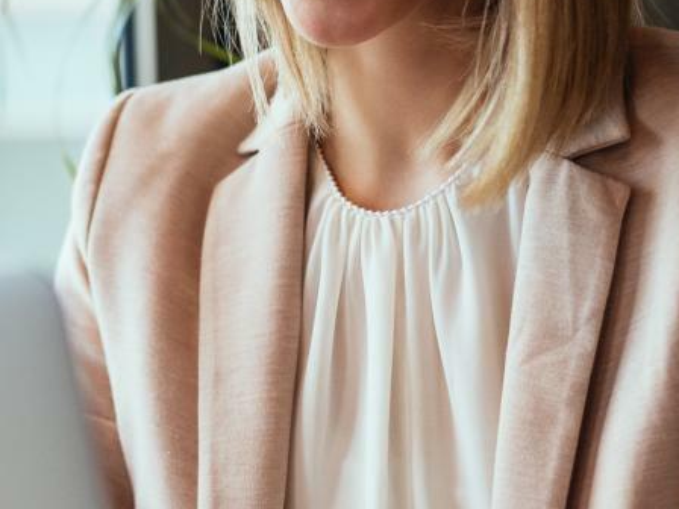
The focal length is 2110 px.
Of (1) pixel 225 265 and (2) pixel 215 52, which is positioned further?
(2) pixel 215 52

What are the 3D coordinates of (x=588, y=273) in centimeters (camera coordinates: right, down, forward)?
(12, 1, 113)

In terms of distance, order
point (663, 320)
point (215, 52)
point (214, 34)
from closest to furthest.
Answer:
point (663, 320)
point (215, 52)
point (214, 34)

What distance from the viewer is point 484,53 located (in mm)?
1216

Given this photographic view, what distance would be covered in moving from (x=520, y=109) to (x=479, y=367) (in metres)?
0.15

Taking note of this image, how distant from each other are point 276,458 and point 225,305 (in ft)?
0.31

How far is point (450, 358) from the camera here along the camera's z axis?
121 centimetres

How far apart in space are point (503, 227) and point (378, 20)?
14 centimetres

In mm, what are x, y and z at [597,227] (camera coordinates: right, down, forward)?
(130, -15, 1137)

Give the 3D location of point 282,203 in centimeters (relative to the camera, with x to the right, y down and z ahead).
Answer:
(-3, -3, 123)

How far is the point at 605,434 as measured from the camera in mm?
1121

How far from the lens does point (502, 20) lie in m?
1.20

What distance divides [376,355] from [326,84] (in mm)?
174

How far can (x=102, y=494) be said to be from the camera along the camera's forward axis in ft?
2.70

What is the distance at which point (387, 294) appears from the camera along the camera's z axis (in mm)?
1222

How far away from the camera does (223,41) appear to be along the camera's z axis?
1.92 meters

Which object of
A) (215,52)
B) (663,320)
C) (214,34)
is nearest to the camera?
(663,320)

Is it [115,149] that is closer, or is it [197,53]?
[115,149]

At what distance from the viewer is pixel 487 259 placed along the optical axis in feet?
3.99

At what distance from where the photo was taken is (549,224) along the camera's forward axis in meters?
1.15

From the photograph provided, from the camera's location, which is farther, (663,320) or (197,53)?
(197,53)

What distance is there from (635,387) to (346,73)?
0.28 m

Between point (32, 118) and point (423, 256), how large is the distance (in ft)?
5.64
